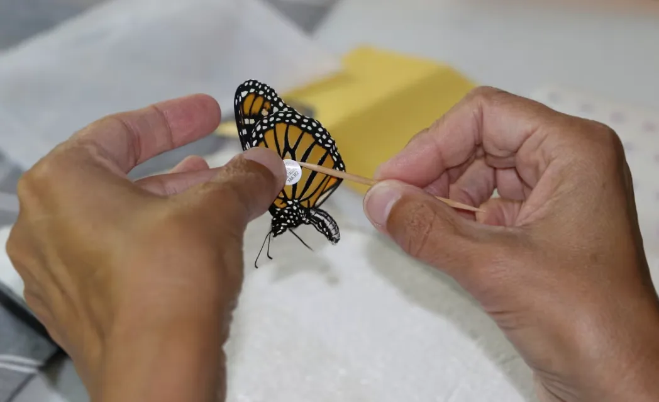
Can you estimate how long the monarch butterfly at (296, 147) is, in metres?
0.054 m.
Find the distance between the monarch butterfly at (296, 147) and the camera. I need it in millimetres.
About 258 mm.
